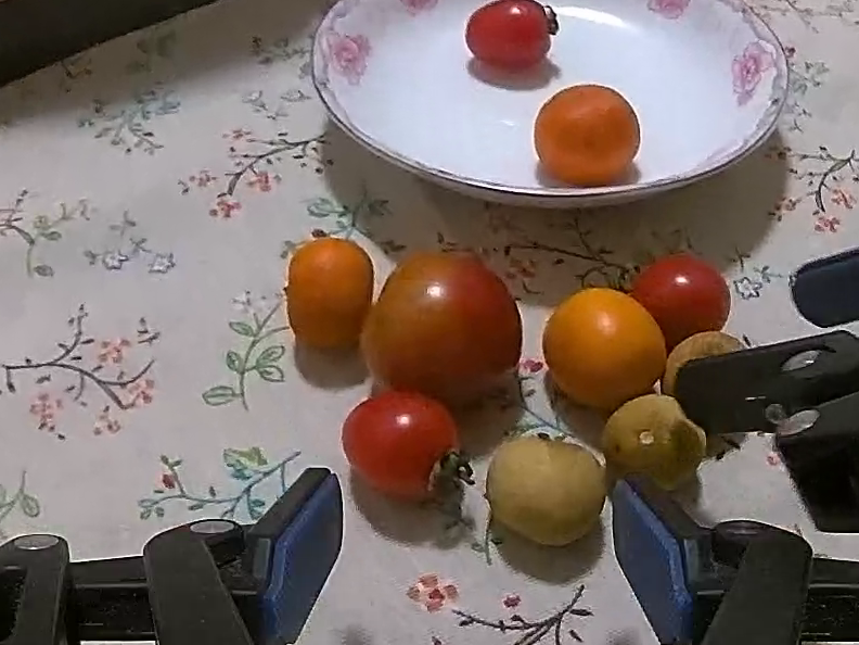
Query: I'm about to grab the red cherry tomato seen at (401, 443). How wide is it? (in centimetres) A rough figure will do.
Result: The red cherry tomato seen at (401, 443): about 3 centimetres.
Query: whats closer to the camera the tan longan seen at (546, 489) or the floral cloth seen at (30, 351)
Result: The tan longan is closest.
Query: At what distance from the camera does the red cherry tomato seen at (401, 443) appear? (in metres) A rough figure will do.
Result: I'd say 0.20 metres.
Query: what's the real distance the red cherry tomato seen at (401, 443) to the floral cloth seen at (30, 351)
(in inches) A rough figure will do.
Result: Somewhere around 5 inches.
